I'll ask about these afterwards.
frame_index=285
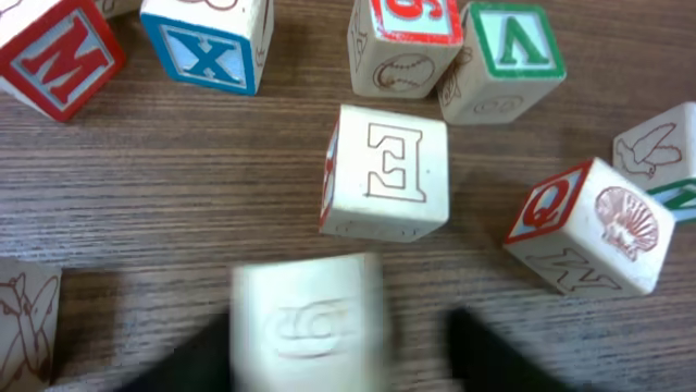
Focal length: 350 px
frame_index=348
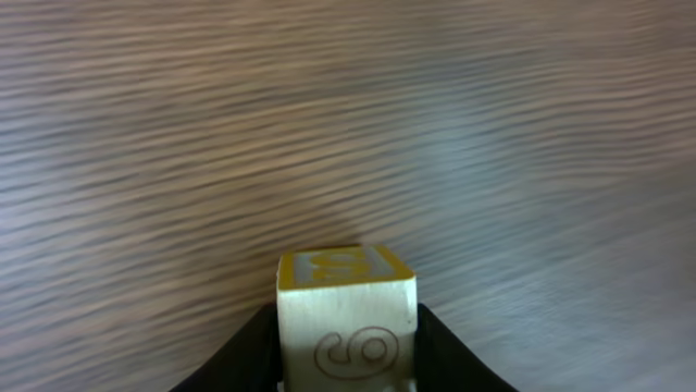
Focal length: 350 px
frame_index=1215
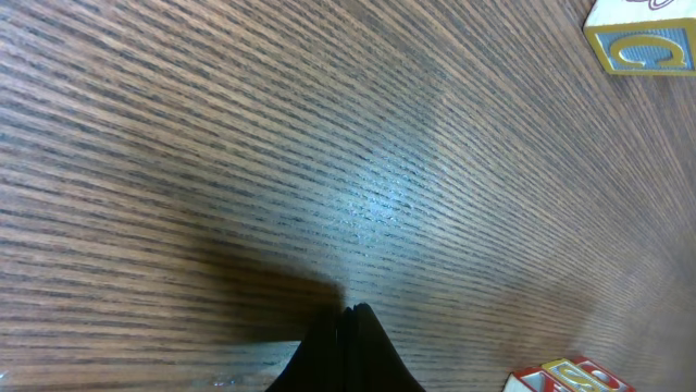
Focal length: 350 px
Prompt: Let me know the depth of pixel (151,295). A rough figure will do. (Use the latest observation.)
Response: 7 cm.

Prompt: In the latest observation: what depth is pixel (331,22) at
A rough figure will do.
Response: 7 cm.

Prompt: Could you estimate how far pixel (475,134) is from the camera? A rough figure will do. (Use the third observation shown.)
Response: 11 cm.

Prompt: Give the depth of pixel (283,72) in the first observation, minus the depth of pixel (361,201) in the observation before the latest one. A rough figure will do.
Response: 3 cm.

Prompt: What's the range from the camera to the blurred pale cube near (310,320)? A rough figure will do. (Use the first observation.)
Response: 8 cm.

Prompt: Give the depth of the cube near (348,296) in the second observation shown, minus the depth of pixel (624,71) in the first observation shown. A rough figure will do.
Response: -9 cm.

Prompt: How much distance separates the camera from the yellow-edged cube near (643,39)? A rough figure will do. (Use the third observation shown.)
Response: 11 cm.

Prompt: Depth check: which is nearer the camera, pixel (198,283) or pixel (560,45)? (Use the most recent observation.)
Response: Pixel (198,283).

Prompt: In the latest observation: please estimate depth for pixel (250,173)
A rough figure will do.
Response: 7 cm.

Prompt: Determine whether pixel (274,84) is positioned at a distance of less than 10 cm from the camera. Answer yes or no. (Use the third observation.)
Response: Yes.

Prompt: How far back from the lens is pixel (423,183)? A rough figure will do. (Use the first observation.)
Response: 9 cm.

